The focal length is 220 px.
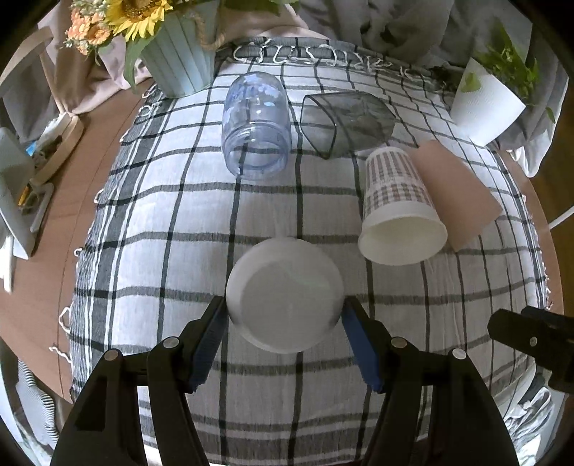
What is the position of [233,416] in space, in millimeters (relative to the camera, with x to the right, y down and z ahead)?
(-40, 137, 131)

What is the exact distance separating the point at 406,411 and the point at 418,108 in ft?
1.426

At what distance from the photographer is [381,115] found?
0.631 ft

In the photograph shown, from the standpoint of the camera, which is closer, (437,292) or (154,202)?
(437,292)

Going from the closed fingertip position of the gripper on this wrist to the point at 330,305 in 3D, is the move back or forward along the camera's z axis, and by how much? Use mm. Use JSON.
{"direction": "back", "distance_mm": 31}

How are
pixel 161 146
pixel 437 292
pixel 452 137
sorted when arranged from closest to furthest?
pixel 437 292 < pixel 161 146 < pixel 452 137

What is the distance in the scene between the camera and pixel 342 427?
128mm

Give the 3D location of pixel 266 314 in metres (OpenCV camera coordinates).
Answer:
(-0.008, 0.032, 0.097)

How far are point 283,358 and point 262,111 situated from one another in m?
0.200

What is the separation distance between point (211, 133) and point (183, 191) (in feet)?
0.293

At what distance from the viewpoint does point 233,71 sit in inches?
11.98

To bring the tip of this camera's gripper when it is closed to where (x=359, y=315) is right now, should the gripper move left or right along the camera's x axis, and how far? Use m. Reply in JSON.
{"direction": "right", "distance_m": 0.035}

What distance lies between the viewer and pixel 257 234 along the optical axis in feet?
0.616

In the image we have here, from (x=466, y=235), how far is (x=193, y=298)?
245mm

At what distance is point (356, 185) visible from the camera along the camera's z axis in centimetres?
21.2

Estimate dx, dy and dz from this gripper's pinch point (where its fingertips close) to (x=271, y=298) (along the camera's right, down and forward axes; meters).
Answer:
(-0.006, -0.010, -0.033)

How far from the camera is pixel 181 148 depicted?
0.735 feet

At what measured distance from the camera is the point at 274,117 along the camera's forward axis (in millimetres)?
165

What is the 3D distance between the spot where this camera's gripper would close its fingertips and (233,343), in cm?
6.2

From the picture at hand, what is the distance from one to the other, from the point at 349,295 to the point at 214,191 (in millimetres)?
156

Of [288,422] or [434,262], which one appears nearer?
[288,422]

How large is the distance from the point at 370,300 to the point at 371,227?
2.55 inches

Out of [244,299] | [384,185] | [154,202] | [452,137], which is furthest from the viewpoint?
[452,137]

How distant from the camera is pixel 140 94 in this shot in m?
0.301

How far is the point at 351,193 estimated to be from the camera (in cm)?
20.8

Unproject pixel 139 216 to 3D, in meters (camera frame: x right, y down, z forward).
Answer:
(-0.150, -0.028, 0.191)
